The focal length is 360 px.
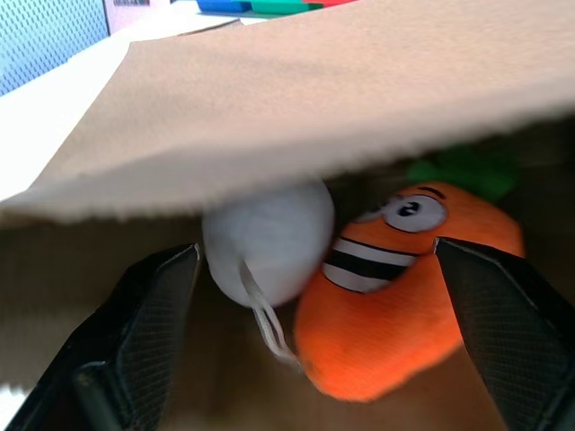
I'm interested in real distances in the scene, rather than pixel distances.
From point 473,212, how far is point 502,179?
3.5 centimetres

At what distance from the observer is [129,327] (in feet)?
0.201

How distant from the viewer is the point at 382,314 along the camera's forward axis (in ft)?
0.401

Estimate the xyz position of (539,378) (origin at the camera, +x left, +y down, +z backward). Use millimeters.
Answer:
(-46, 29, -62)

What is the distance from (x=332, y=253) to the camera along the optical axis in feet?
0.487

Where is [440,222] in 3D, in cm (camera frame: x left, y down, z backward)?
(-6.4, 0.3, -14.2)

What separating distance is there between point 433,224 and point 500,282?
0.070 m

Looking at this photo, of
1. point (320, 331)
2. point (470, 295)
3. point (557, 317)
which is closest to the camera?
point (557, 317)

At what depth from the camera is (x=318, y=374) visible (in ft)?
0.395

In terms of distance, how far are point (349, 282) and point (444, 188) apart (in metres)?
0.064

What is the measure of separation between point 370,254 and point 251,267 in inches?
1.87

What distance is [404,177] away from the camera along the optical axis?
0.176 metres

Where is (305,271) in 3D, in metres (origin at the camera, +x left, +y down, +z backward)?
(-0.009, 0.023, -0.144)

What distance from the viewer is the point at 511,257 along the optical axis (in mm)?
76

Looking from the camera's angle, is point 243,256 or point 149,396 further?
point 243,256

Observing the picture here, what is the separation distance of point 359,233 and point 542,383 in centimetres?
9.2

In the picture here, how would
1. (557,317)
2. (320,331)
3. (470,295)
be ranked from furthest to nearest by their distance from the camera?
(320,331), (470,295), (557,317)

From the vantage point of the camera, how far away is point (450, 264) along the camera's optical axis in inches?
3.75

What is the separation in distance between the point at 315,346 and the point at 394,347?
2.7 cm

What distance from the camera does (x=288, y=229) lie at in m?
0.140

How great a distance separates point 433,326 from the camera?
114mm

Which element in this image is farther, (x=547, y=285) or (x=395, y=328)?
(x=395, y=328)

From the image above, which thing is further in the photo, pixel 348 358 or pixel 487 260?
pixel 348 358
